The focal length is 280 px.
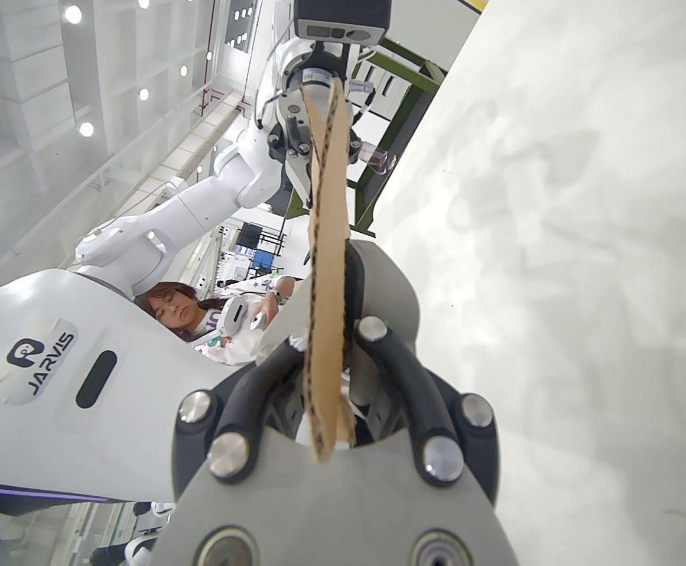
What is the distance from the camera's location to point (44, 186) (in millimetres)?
3692

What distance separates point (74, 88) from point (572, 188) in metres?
6.020

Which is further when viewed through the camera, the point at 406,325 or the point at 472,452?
the point at 406,325

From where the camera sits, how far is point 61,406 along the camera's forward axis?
0.298m

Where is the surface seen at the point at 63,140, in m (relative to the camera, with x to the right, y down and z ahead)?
(-4.078, -2.039, 3.696)

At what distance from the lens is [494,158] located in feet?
1.089

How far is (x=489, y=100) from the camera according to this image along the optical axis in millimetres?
352

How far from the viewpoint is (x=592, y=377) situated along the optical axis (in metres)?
0.198

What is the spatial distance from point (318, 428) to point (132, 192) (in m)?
6.690

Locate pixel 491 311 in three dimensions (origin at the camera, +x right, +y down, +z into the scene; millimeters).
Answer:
(162, 30, 304)

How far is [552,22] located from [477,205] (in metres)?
0.224

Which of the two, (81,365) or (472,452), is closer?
(472,452)

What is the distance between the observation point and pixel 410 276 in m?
0.485

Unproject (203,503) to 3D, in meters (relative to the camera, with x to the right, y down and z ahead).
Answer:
(-0.027, 0.042, 0.054)

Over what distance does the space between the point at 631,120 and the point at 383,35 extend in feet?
0.687

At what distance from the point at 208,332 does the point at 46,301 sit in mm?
742

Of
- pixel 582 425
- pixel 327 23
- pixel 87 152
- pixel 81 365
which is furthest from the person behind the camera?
pixel 87 152

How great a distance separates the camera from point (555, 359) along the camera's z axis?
0.227 meters

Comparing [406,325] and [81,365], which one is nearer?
[406,325]

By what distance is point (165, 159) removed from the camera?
216.90 inches

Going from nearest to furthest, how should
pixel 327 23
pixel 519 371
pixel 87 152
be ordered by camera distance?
pixel 327 23 → pixel 519 371 → pixel 87 152

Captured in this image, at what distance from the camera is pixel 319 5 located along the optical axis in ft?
0.534

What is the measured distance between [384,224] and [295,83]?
396 millimetres
